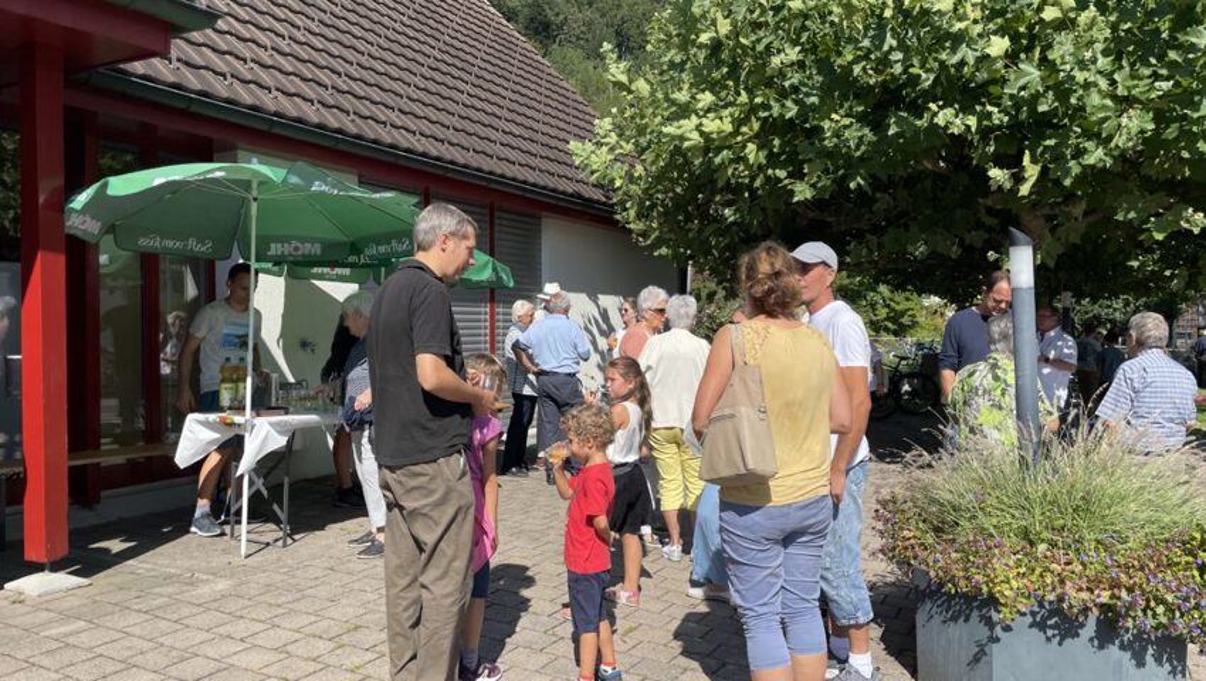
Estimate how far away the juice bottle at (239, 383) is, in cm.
630.1
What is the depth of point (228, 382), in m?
6.254
